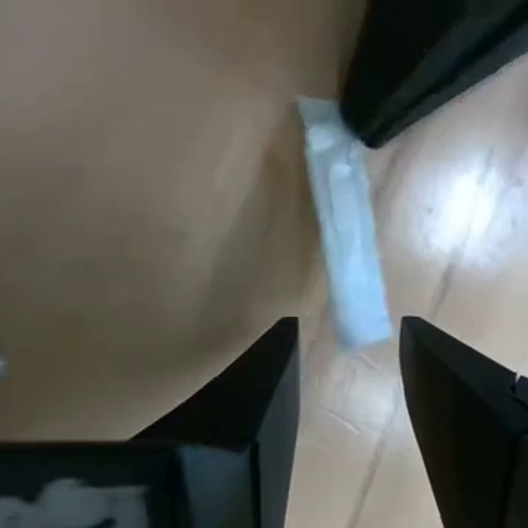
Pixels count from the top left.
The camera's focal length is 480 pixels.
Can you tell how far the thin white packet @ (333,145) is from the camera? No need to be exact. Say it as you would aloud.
twelve centimetres

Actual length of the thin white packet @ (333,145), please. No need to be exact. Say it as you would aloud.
seven centimetres

